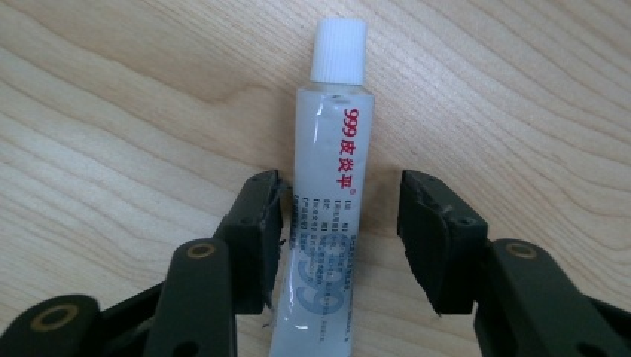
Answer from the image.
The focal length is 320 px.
### How far off is the tabletop at (110, 112) from whoever took this picture? Answer in cm. Round it.
Around 10 centimetres.

### Can you tell me whether the surface at (219, 241) or the surface at (191, 234) is closer to the camera?
The surface at (219, 241).

### How far does the camera sit from the tube at (326, 222)? Answer in cm. Round it.
Around 9 centimetres.

### Is the surface at (441, 103) more than 5 centimetres from where the picture was taken?
Yep.

### How much further from the lens than the surface at (356, 110) is the surface at (143, 17)? Answer in cm. Round it.
Around 2 centimetres.

### What's the distance between the tabletop at (110, 112) and the surface at (219, 241)? Answer in cm. Round it.
Around 6 centimetres.

### checking depth order, the surface at (206, 267) or the surface at (162, 249) nearer the camera?
The surface at (206, 267).

